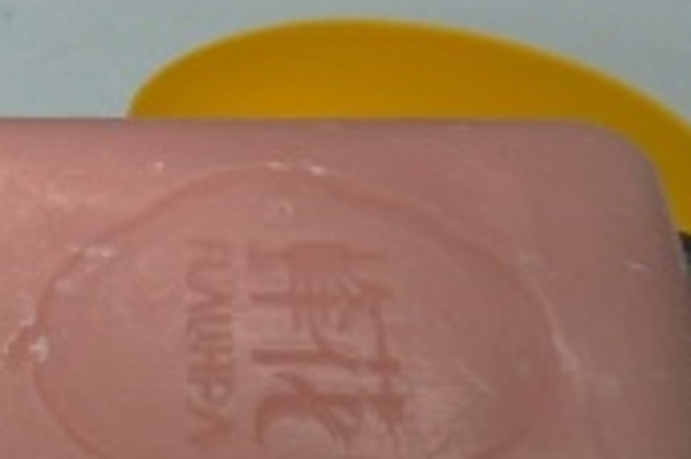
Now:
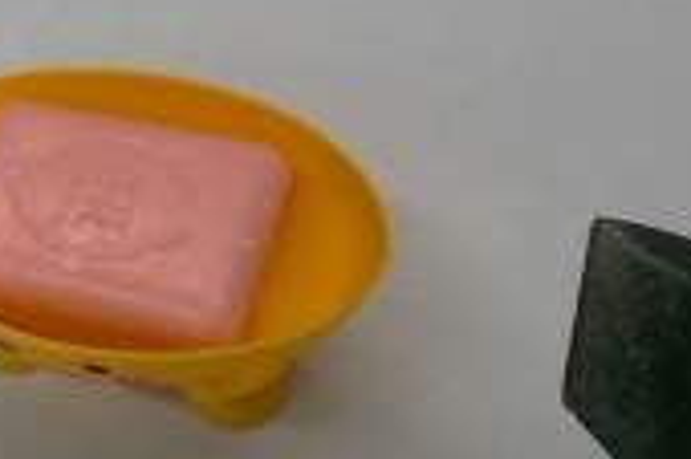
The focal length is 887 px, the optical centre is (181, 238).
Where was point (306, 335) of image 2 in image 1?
hidden
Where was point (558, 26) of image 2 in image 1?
out of view
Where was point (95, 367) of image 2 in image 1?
hidden
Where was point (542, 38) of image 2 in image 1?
out of view
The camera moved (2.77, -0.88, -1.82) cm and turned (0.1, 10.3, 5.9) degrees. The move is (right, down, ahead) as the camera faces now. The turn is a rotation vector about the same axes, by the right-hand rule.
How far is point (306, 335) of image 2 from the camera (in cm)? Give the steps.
Same point in image 1: hidden, so can't triangulate
Estimated depth: about 17.7 cm
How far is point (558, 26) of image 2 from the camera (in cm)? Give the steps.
Same point in image 1: out of view, so can't triangulate
Estimated depth: about 28.5 cm
